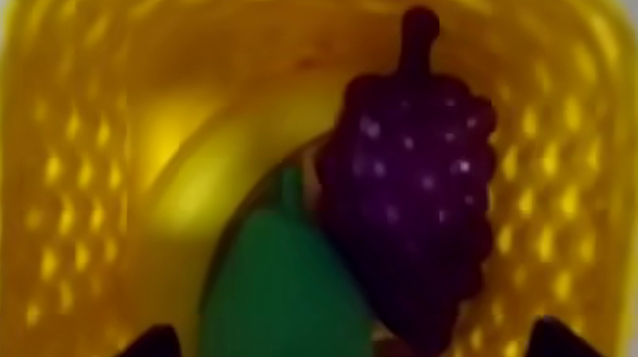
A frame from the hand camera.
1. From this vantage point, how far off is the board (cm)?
board not found
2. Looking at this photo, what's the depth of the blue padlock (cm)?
not in the image
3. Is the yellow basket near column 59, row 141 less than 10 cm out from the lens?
nope
